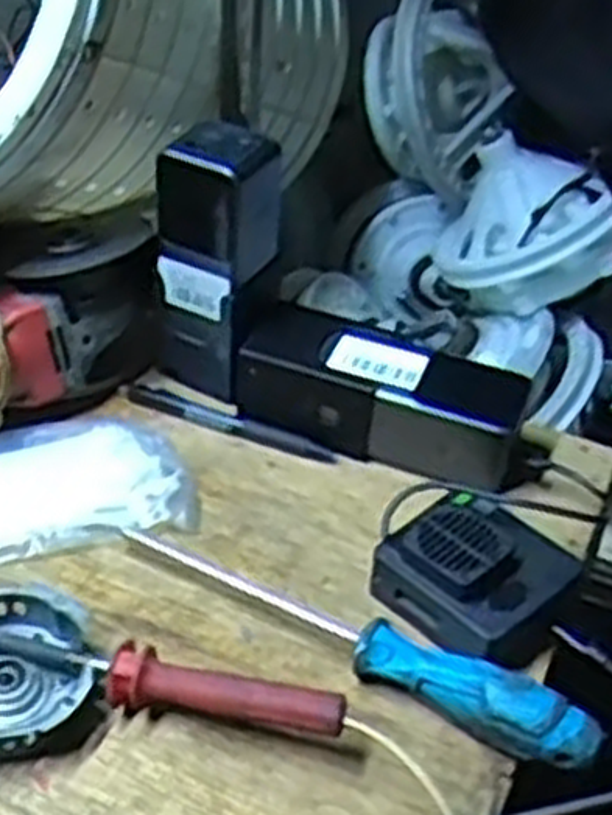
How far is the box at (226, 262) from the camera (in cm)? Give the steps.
Edges: (220, 122), (220, 400)
Real size parallel to the image plane: about 16.3 cm
Size in pixels = 400 - 122 = 278 px
Focal length: about 1180 px
Distance = focal length * real size / size in pixels = 1180 * 16.3 / 278 = 69.2 cm
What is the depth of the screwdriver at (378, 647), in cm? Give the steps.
Edges: (129, 529), (593, 760)
Real size parallel to the image plane: about 25.0 cm
Size in pixels = sqrt((593 - 129)^2 + (760 - 529)^2) = 518 px
Distance = focal length * real size / size in pixels = 1180 * 25.0 / 518 = 56.9 cm
